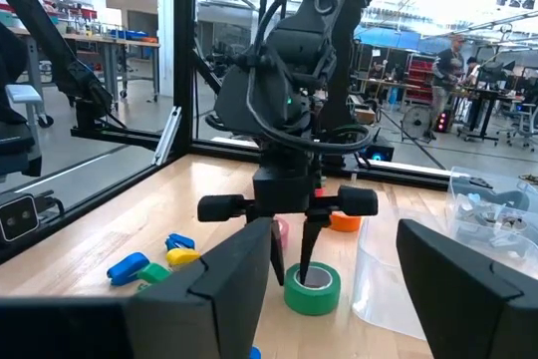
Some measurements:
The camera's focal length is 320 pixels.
Q1. In the end effector frame, what up/down move lines me up with the roll at column 312, row 298, in inches?
A1. Down by 6.8 in.

Q2. From the tips of the fingers, how far forward along the approach axis is the roll at column 312, row 298, in inches?
A2. 6.7 in.

